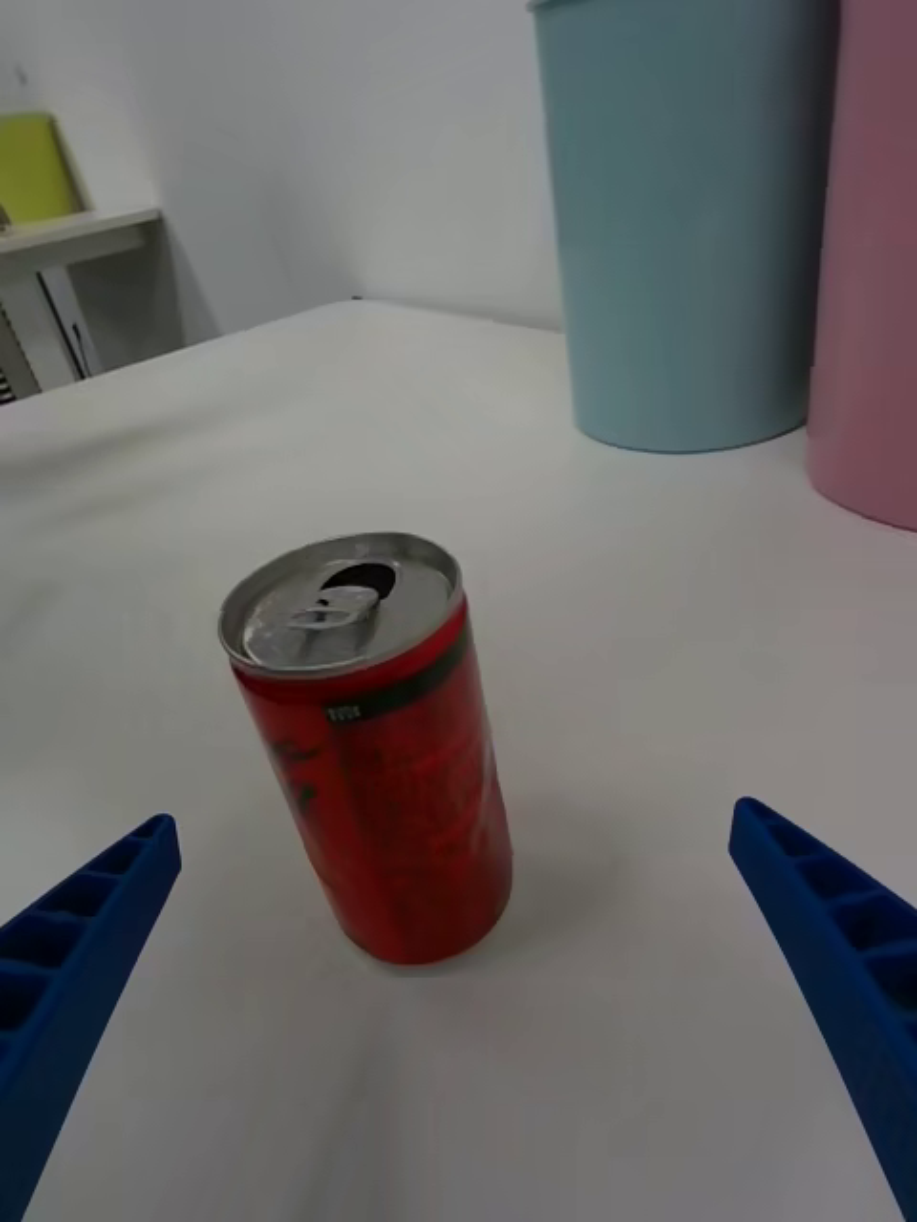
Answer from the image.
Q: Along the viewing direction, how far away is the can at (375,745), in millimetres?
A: Approx. 147 millimetres
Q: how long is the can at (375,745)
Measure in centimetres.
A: Approx. 11.3 centimetres
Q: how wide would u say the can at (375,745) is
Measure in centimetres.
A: Approx. 4.8 centimetres
